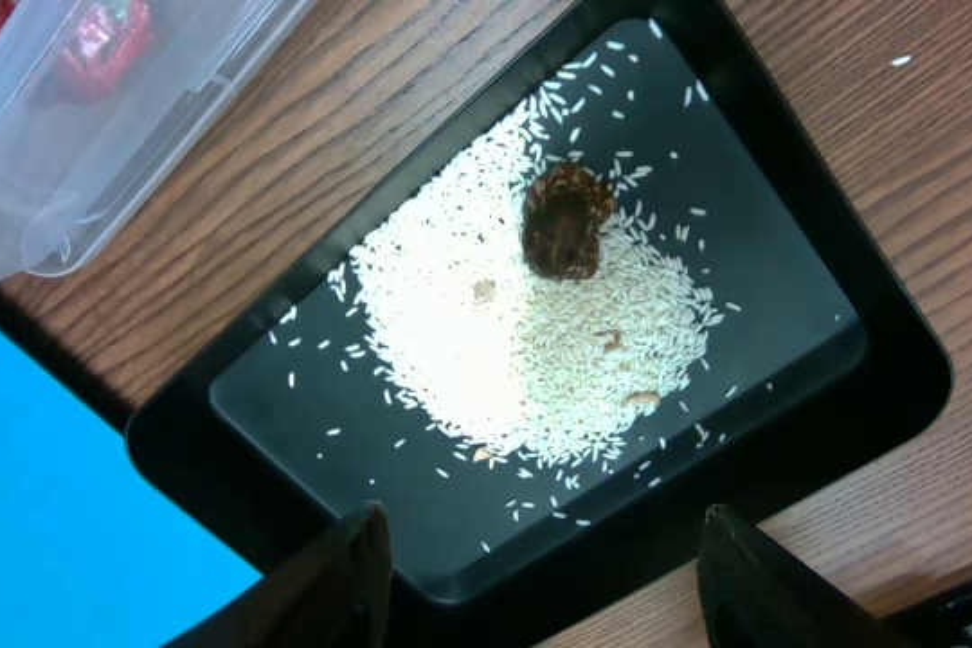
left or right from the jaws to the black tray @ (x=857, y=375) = right
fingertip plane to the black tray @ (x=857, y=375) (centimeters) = 13.7
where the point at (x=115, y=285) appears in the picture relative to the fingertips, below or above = above
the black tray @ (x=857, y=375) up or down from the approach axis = down
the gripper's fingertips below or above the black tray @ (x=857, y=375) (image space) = below
